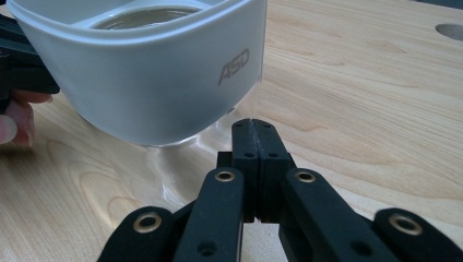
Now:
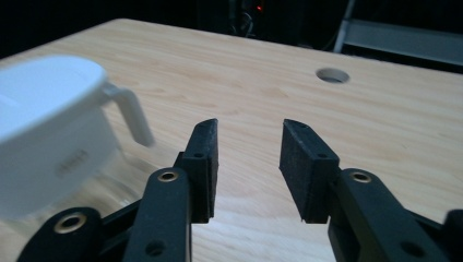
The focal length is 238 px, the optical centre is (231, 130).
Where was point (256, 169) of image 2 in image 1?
[387, 133]
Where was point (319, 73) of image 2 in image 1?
[440, 29]
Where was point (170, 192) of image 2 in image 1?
on the gripper
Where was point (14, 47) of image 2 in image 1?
out of view
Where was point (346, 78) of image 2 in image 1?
out of view
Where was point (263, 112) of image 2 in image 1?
[378, 68]
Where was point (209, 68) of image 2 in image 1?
[295, 13]
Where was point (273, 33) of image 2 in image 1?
out of view
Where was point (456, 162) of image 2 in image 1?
out of view
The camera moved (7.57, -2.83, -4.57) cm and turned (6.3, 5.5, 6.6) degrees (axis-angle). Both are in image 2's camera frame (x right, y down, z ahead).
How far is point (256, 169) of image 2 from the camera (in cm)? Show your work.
In image 1: (387, 133)
Lens distortion: small
Without the rotation = (387, 133) rotated by (-6.3, -5.5, -6.6) degrees = (357, 143)
Parallax in x = 357 - 256 = 101 px
Pixels from centre = 357 - 231 = 126 px
Depth = (focal length × move right - pixels from centre × move ahead) / parallax = (238 × 7.57 - 126 × (-4.57)) / 101 = (1801.66 - (-575.82)) / 101 = 2377.48 / 101 = 23.5 cm
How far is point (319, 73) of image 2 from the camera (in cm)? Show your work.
In image 1: (440, 29)
Lens distortion: small
Without the rotation = (440, 29) rotated by (-6.3, -5.5, -6.6) degrees = (385, 45)
Parallax in x = 385 - 319 = 66 px
Pixels from centre = 385 - 231 = 154 px
Depth = (focal length × move right - pixels from centre × move ahead) / parallax = (238 × 7.57 - 154 × (-4.57)) / 66 = (1801.66 - (-703.78)) / 66 = 2505.44 / 66 = 38.0 cm
